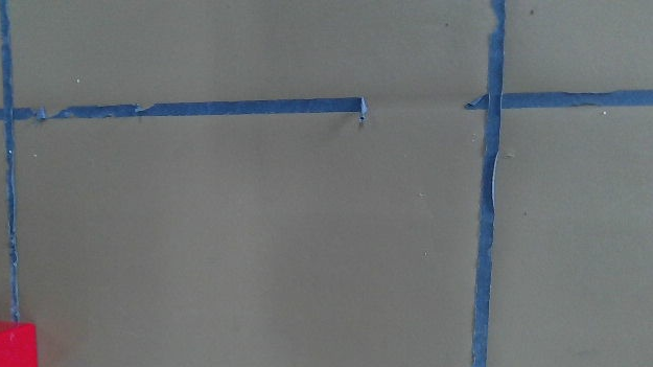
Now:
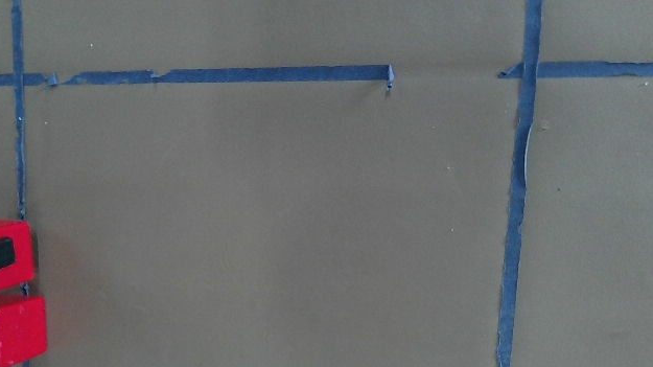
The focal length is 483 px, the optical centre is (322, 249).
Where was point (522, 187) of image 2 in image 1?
[491, 212]
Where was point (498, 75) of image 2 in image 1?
[465, 106]
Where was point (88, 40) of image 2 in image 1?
[75, 76]
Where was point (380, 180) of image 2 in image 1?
[356, 207]
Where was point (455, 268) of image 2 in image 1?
[429, 290]
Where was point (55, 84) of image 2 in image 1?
[44, 118]
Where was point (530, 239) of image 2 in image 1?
[500, 262]
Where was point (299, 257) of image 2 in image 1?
[280, 282]
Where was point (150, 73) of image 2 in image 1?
[135, 107]
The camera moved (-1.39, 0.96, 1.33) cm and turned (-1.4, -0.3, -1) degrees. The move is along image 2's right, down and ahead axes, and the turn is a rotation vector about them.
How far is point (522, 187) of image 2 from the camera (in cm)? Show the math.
Match in image 1: (491, 212)
Lens distortion: small
Without the rotation = (491, 212) rotated by (1.4, 0.3, 1) degrees = (495, 203)
Shift in x = 495 - 522 = -27 px
Pixels from centre = 495 - 322 = 173 px
Depth = (focal length × move right - pixels from centre × move ahead) / shift = (483 × (-1.39) - 173 × 1.33) / (-27) = (-671.37 - 230.09) / (-27) = -901.46 / (-27) = 33.4 cm
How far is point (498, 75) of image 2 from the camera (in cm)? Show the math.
Match in image 1: (465, 106)
Lens distortion: small
Without the rotation = (465, 106) rotated by (1.4, 0.3, 1) degrees = (471, 95)
Shift in x = 471 - 498 = -27 px
Pixels from centre = 471 - 322 = 149 px
Depth = (focal length × move right - pixels from centre × move ahead) / shift = (483 × (-1.39) - 149 × 1.33) / (-27) = (-671.37 - 198.17) / (-27) = -869.54 / (-27) = 32.2 cm
